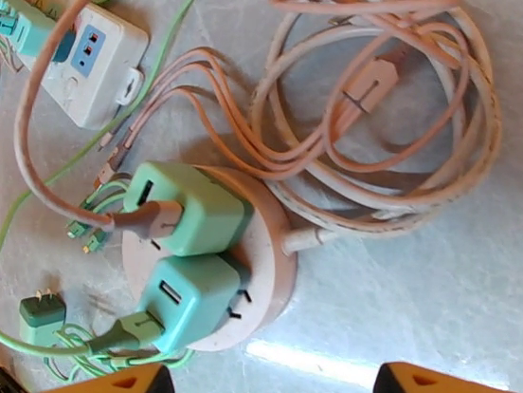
A mislabeled point sits on the plug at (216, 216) although it was supposed to mark the power strip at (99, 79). Is the mistake an offset to the left or right?
=> Right.
If the robot pushed the plug sideways toward the power strip, would it push to the left or right, as seen by the camera?
=> Left.
With a gradient filter shading the lower part of the frame, which of the plug or the power strip receives heavier shading?
=> The plug.
Moving the power strip and the plug only sideways so that one eclipses the other as seen from the camera, which does the eclipsing, the plug or the power strip?
=> The plug.
